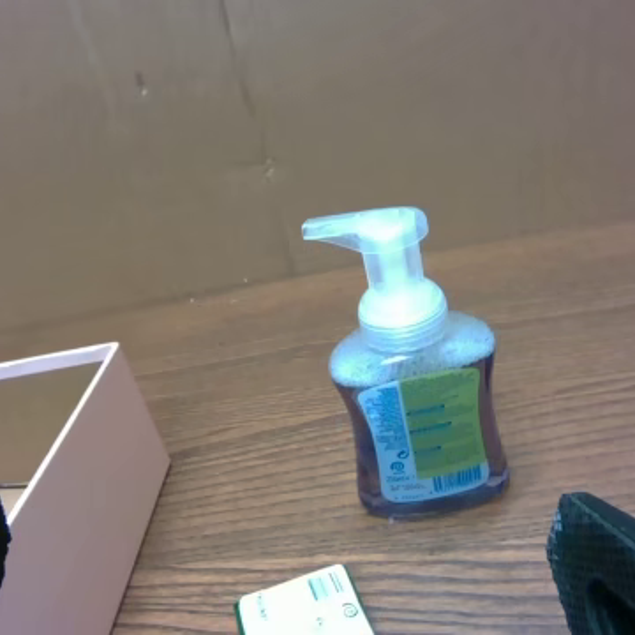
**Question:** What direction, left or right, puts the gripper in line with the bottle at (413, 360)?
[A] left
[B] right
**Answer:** [B]

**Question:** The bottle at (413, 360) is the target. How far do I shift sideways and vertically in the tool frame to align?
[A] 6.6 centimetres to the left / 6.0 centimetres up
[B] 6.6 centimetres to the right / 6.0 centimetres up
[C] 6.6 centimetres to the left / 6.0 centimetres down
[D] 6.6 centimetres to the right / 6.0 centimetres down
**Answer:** [D]

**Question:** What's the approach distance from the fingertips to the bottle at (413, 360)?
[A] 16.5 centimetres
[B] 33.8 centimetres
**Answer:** [A]

